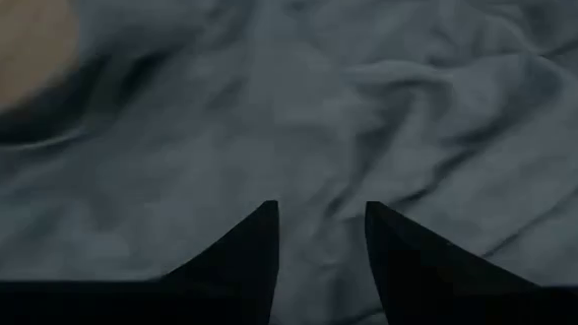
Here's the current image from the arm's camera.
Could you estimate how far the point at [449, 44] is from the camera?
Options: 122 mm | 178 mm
178 mm
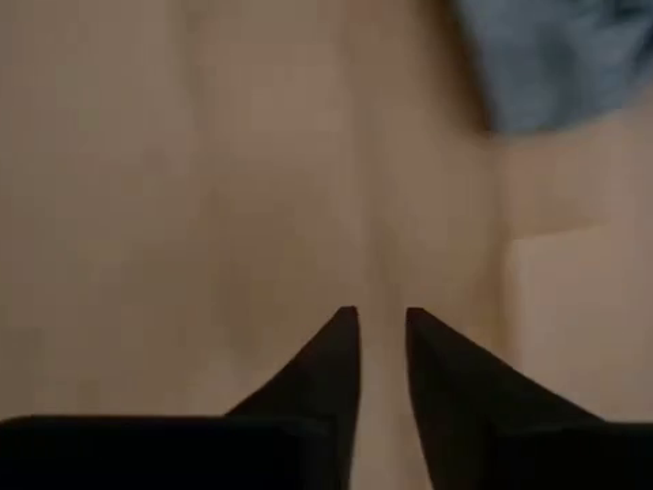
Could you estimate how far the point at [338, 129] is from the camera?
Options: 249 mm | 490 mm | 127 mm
127 mm
